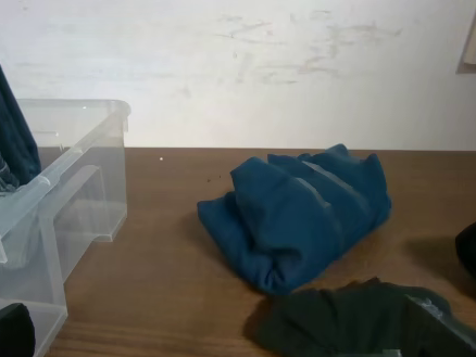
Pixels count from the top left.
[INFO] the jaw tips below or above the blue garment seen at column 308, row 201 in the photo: below
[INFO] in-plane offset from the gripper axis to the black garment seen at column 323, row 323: right 0.089 m; down 0.121 m
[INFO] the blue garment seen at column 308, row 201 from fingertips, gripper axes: right 0.092 m; down 0.061 m; forward 0.204 m
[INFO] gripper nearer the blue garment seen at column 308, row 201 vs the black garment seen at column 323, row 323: the black garment
